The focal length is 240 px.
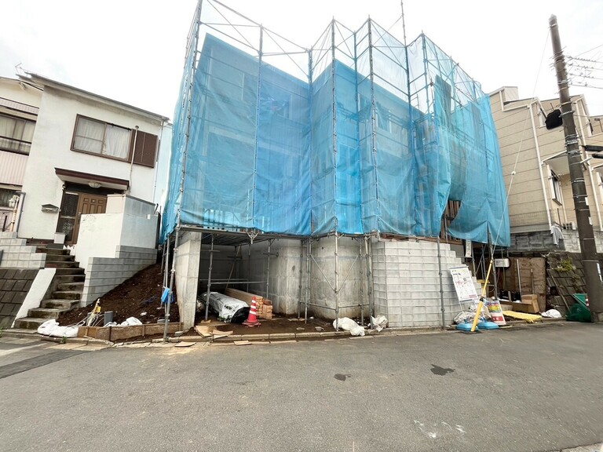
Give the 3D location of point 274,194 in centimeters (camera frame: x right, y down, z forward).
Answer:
(-86, -101, 759)

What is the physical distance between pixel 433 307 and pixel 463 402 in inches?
179

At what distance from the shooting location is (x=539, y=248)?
1144 centimetres

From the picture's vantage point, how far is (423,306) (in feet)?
23.7

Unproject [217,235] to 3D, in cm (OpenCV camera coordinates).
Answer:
(-270, 32, 771)

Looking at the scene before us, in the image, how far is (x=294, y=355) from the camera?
193 inches

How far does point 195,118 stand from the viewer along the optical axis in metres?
6.66

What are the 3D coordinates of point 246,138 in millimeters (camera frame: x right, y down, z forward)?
(-1699, -2688, 7328)

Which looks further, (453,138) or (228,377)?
(453,138)

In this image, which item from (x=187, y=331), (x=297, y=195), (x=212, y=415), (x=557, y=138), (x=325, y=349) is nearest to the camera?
(x=212, y=415)

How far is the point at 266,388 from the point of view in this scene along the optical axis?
3.47m

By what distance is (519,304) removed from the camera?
32.0 feet

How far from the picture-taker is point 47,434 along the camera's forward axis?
2445mm

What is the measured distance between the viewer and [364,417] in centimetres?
282

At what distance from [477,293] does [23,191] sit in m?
18.2

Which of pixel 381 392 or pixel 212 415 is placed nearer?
pixel 212 415

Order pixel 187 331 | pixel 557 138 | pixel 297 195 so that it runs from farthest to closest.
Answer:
pixel 557 138
pixel 297 195
pixel 187 331

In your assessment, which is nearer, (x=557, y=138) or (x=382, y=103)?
(x=382, y=103)

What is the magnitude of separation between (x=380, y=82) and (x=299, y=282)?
7561mm

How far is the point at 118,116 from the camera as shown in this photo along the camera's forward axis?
12.5 metres

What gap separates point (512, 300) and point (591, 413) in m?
9.58

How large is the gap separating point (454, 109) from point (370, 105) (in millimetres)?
3913

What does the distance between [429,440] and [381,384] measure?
125 centimetres
